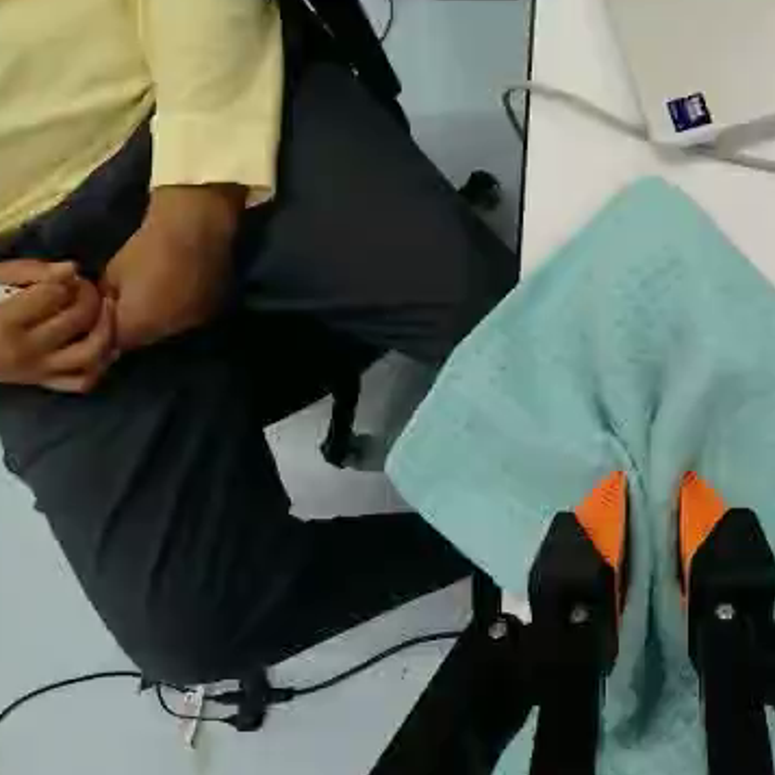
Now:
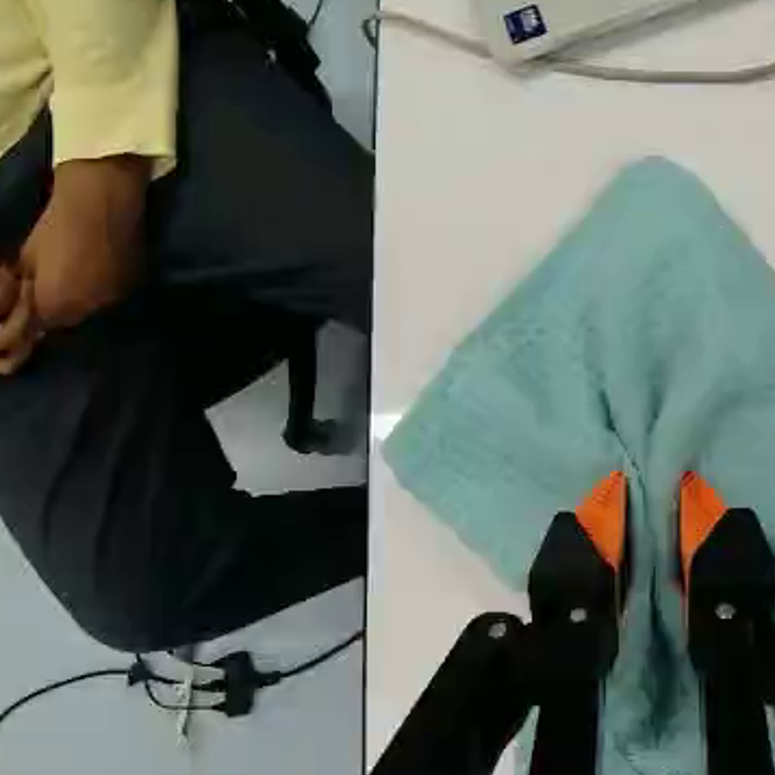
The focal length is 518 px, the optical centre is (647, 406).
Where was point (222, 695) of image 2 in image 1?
[235, 708]
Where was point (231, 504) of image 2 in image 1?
[288, 532]
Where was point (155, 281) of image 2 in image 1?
[236, 306]
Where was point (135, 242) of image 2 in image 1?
[223, 267]
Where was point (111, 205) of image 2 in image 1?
[205, 231]
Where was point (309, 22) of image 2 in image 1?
[381, 40]
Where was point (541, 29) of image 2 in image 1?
[706, 119]
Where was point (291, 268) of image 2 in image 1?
[377, 305]
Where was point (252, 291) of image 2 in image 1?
[333, 324]
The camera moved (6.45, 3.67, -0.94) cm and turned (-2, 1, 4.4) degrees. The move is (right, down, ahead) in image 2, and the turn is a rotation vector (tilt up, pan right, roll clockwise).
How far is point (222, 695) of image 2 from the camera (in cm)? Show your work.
Same point in image 1: (235, 708)
Lens distortion: too large to triangulate
Depth by eye ≈ 95.9 cm
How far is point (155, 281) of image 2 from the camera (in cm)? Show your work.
Same point in image 1: (236, 306)
Lens distortion: too large to triangulate
Depth by eye ≈ 46.8 cm
